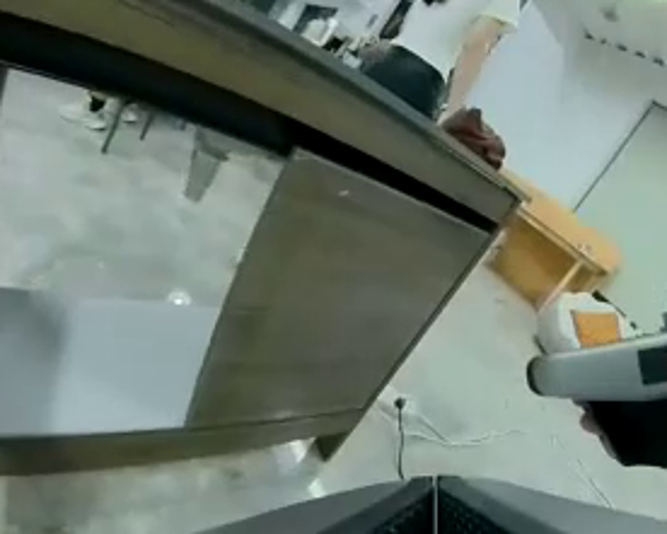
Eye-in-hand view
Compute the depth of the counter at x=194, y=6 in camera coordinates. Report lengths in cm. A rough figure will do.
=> ~25 cm
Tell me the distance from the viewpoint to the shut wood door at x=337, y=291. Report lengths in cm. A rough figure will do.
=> ~51 cm
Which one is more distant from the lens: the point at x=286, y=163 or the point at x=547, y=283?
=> the point at x=547, y=283
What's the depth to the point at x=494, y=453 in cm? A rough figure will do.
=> ~111 cm
